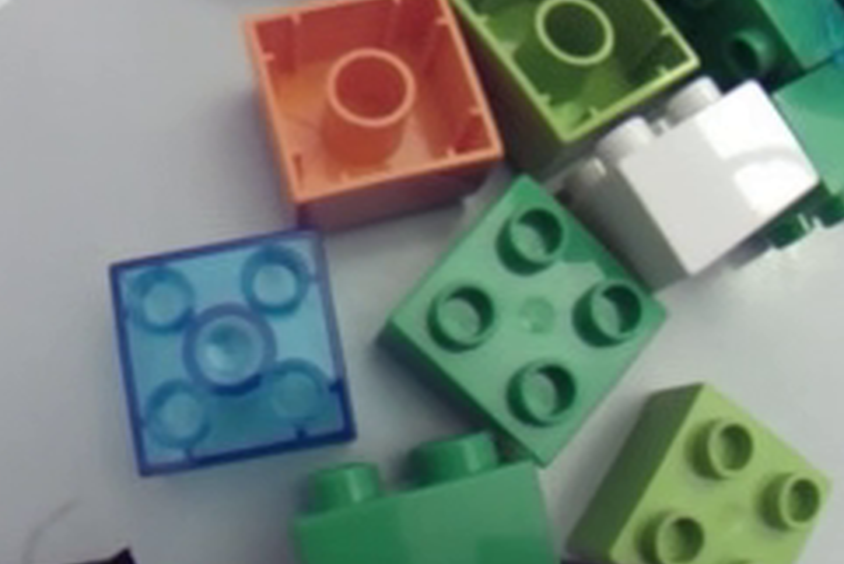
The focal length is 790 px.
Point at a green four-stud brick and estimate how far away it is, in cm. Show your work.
Pixel: (523, 317)
Edges: (444, 250), (611, 389)
Size in the image = √((611 - 444)² + (389 - 250)²) = 217 px
True size ≈ 3.2 cm
Distance from the camera = focal length · true size / size in the image = 790 · 3.2 / 217 = 11.6 cm
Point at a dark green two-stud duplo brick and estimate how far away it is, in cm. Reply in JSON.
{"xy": [429, 541], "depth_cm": 9.8}
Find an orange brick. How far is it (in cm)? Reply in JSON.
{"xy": [372, 96], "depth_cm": 11.9}
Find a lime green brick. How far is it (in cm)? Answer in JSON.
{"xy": [716, 485], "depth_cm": 11.2}
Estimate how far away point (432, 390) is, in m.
0.123
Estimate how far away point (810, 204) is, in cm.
11.0
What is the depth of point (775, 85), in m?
0.113
